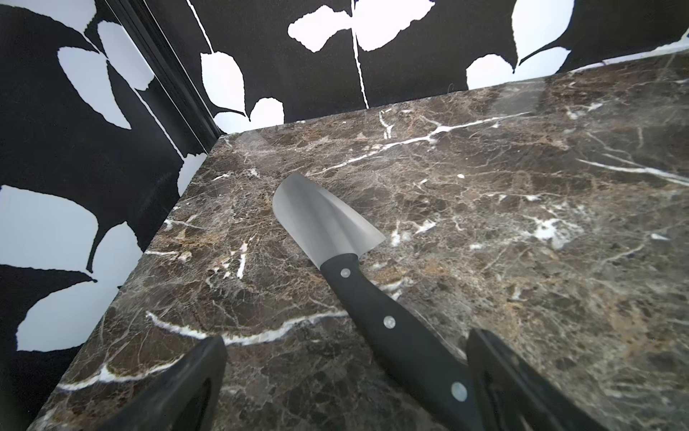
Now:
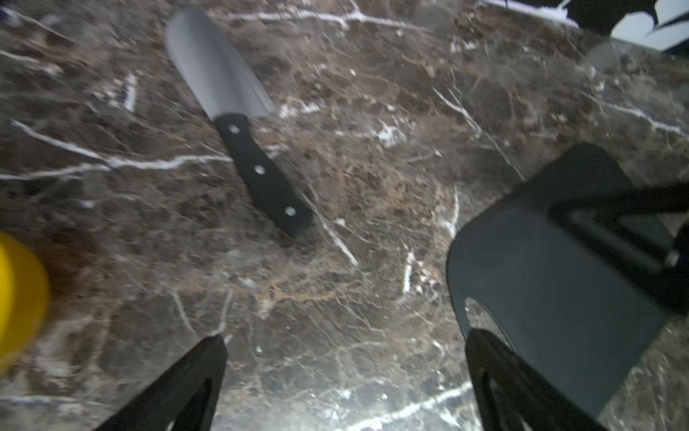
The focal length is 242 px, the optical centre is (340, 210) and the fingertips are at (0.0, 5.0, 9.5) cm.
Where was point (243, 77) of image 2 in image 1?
[344, 216]
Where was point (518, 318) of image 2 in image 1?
out of view
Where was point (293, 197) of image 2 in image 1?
[451, 359]
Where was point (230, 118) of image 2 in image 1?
[338, 261]
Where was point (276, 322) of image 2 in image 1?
out of view
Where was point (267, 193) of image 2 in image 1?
[411, 361]
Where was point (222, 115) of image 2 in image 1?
[328, 260]
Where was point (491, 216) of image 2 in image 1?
out of view
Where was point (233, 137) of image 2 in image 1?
[344, 283]
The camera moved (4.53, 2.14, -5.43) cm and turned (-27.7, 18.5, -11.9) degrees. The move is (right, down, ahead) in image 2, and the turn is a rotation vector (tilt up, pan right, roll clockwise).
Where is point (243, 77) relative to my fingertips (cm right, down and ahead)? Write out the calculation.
In image 1: (344, 216)
Lens distortion: small
With the camera's turn undone = (344, 216) rotated by (27.7, -18.5, 11.9) degrees = (270, 79)
Shift in x = 270 − 243 = 27 px
Pixels from centre = 270 − 340 = -70 px
Depth = (focal length × move right − pixels from centre × move ahead) / shift = (242 × 4.53 − (-70) × (-5.43)) / 27 = (1096.26 − 380.1) / 27 = 716.16 / 27 = 26.5 cm
Right of the camera ≈ -10.6 cm
Down from the camera ≈ -13.6 cm
Offset = (right, down, depth) − fingertips = (-10.6, -13.6, 26.5) − (0.0, 5.0, 9.5) = (-10.6, -18.6, 17.0) cm
Between the fingers? no
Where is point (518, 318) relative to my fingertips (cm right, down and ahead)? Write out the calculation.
In image 1: out of view, so can't triangulate
Depth by eye ≈ 25.0 cm
Right of the camera ≈ 18.5 cm
Down from the camera ≈ 10.5 cm
Offset = (right, down, depth) − fingertips = (18.5, 10.5, 25.0) − (0.0, 5.0, 9.5) = (18.5, 5.5, 15.5) cm
Between the fingers? no
